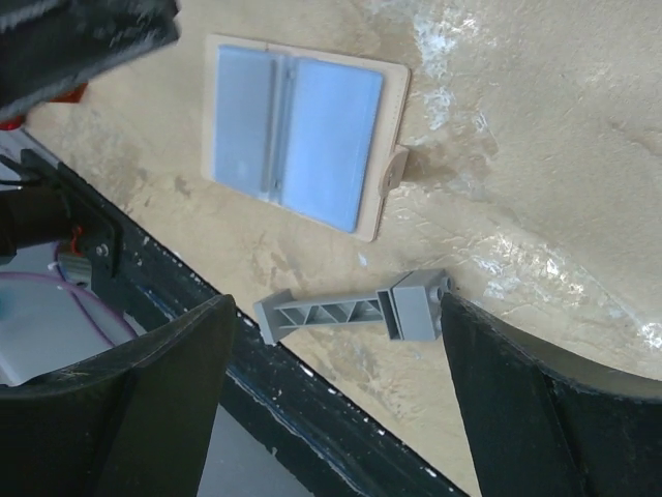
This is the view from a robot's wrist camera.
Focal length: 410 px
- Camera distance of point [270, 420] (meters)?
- approximately 0.359 metres
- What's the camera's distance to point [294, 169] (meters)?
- approximately 0.267 metres
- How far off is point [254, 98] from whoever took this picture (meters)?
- approximately 0.269 metres
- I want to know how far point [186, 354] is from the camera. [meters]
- approximately 0.101 metres
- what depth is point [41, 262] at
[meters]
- approximately 0.550 metres
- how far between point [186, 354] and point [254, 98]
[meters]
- approximately 0.212 metres
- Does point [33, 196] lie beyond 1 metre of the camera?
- no
